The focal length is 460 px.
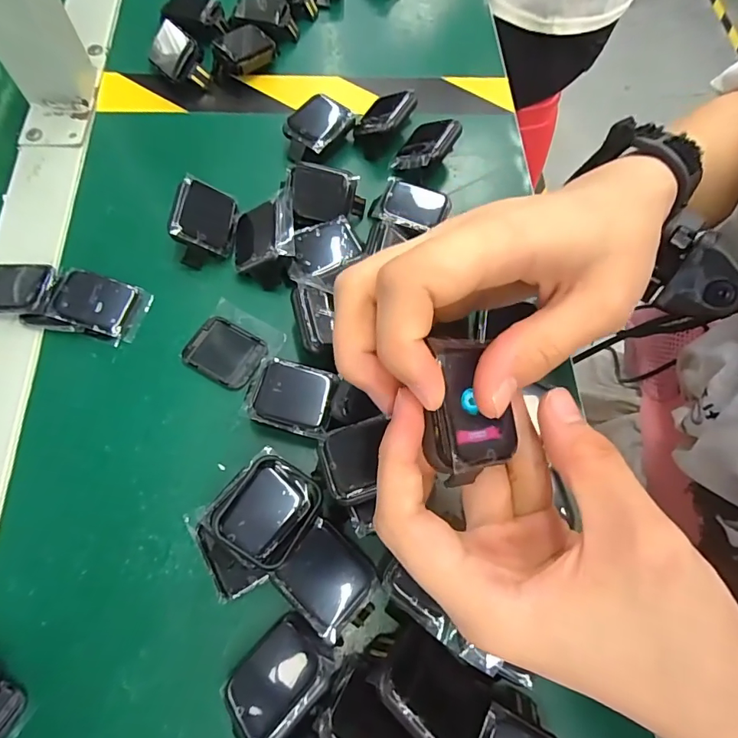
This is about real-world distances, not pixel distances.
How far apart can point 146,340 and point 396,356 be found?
0.180 m

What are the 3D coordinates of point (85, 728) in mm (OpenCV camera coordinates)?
(-118, 150, 191)

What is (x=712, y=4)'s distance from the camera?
1.619m

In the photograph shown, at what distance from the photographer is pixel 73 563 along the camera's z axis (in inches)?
8.39

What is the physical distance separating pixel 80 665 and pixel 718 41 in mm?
2234

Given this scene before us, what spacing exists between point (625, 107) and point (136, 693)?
6.340 feet

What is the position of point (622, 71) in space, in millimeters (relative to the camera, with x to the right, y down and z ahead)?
(825, -970, 1492)

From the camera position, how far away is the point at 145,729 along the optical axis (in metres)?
0.192

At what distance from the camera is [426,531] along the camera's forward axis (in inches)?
5.49

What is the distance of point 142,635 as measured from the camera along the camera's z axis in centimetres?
20.5

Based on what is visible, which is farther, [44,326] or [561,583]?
[44,326]

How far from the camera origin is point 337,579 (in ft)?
0.673

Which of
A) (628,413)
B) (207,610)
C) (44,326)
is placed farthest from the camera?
(628,413)

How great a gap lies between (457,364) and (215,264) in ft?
0.599

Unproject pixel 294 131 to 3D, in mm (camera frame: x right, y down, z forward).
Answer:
(-49, -155, 298)

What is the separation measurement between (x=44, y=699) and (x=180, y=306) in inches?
7.57

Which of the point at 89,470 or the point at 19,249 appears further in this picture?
the point at 19,249

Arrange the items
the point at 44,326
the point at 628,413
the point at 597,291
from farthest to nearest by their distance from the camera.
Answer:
the point at 628,413 → the point at 44,326 → the point at 597,291

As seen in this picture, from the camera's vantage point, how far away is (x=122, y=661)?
0.657ft

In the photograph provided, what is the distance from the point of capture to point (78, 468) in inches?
9.02

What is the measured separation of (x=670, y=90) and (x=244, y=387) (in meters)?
1.890

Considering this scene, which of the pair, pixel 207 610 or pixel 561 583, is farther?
pixel 207 610

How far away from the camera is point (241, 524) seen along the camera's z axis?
204 millimetres
